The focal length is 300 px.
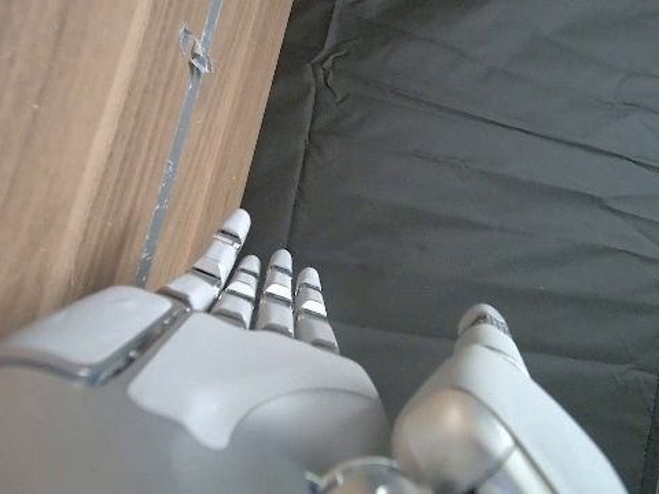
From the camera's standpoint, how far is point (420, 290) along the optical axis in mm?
533

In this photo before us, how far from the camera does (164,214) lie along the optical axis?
0.768ft

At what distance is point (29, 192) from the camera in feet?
0.377

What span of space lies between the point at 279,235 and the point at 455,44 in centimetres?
44.6

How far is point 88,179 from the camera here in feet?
0.477

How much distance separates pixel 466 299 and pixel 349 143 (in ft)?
1.063

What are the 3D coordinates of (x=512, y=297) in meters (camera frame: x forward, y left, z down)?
(0.556, -0.325, 0.084)

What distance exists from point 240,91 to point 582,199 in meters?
0.617

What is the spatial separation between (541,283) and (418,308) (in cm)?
23.4

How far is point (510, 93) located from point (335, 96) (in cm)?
32.0

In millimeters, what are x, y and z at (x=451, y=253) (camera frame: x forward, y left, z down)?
(545, -211, 11)

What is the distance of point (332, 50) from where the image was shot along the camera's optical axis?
0.538 meters

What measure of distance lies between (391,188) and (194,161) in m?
0.351

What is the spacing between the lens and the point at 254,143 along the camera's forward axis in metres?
0.491

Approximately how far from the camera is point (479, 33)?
22.68 inches

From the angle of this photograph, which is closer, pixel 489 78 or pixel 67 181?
pixel 67 181

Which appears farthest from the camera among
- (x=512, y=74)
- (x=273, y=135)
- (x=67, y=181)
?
(x=512, y=74)

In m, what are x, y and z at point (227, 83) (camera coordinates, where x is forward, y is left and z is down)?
(0.307, 0.103, -0.151)

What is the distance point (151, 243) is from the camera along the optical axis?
0.732ft

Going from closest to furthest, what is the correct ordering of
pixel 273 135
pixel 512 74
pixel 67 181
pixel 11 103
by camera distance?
pixel 11 103 → pixel 67 181 → pixel 273 135 → pixel 512 74

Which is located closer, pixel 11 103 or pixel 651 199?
pixel 11 103

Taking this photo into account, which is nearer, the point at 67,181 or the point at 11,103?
the point at 11,103

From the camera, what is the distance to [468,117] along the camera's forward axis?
56.3 cm
